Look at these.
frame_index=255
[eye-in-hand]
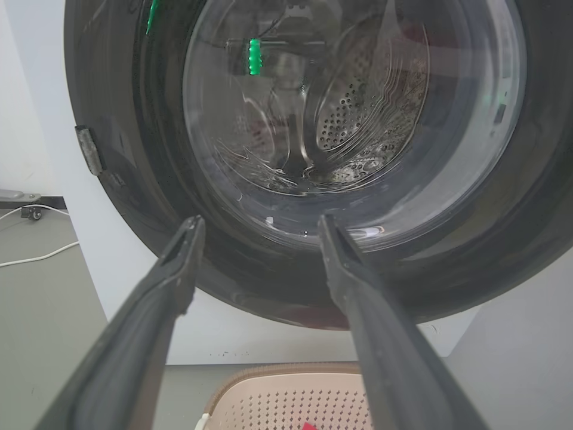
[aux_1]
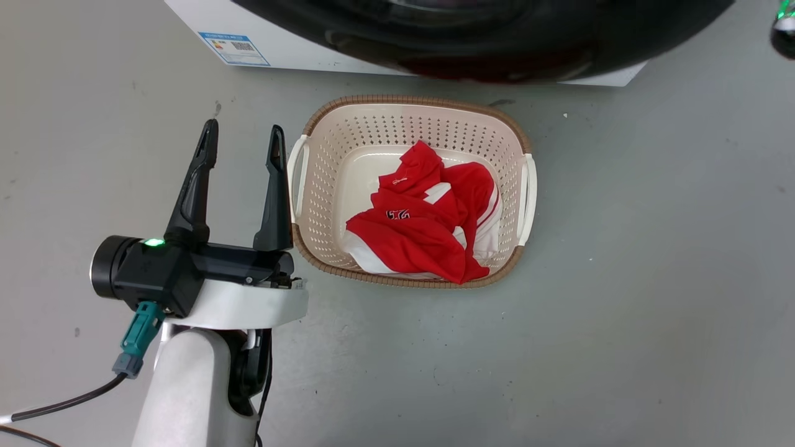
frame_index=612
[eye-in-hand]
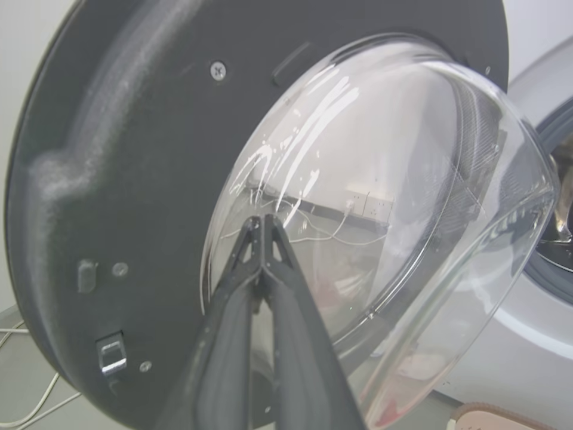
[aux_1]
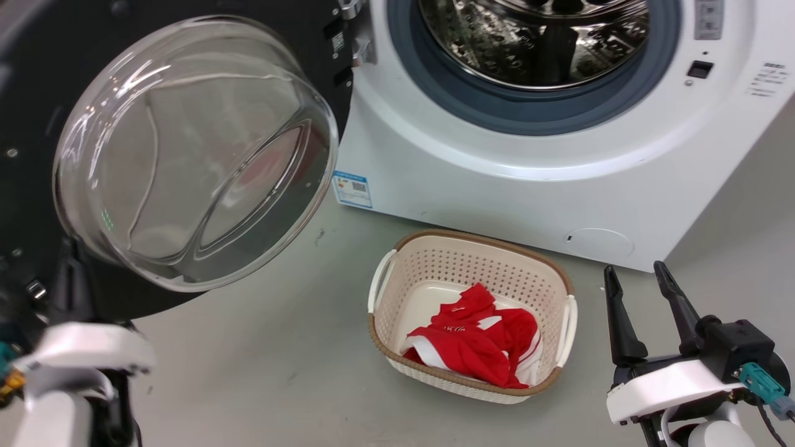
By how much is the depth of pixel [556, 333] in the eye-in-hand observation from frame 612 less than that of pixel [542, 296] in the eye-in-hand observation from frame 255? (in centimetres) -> 32 cm
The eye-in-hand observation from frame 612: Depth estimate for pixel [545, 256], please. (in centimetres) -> Approx. 45 cm
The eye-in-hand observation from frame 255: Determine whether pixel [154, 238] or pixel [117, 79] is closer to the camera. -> Pixel [117, 79]
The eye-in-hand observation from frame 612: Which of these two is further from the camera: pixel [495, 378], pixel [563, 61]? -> Pixel [495, 378]
